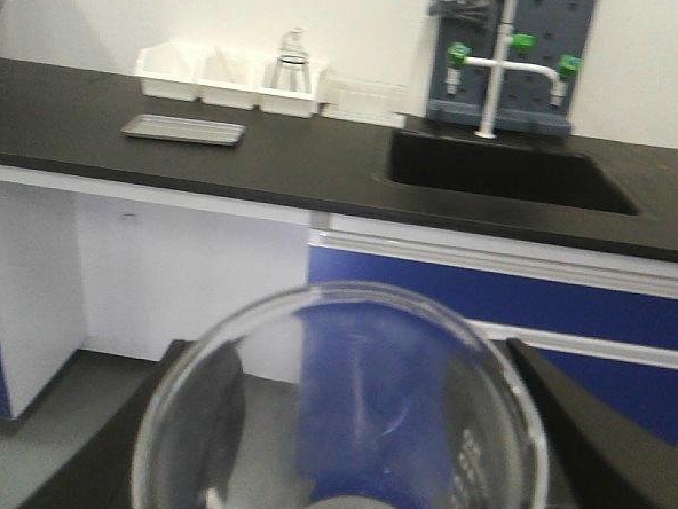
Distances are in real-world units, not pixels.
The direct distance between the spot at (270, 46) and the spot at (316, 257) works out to 32.5 inches.
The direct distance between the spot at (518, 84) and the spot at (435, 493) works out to 61.8 inches.
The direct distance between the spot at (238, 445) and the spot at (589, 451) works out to 2.5 inches.
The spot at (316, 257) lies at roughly 41.3 inches from the camera.
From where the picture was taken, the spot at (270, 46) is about 62.8 inches away.
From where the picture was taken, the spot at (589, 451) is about 3.2 inches away.
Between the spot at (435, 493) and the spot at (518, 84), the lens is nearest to the spot at (435, 493).
